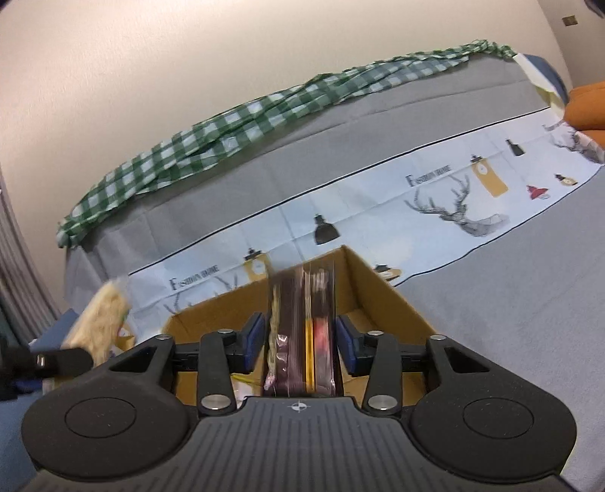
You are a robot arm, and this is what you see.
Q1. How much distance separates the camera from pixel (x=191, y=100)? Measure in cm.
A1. ~70.2 cm

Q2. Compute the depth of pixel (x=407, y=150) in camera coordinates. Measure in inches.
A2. ~24.8 in

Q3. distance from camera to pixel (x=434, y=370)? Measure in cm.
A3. ~7.0 cm

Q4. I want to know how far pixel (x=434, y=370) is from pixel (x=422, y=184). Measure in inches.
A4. ~24.9 in

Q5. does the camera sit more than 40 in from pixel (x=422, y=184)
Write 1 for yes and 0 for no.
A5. 0

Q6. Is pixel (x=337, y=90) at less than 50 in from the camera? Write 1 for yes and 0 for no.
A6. 1

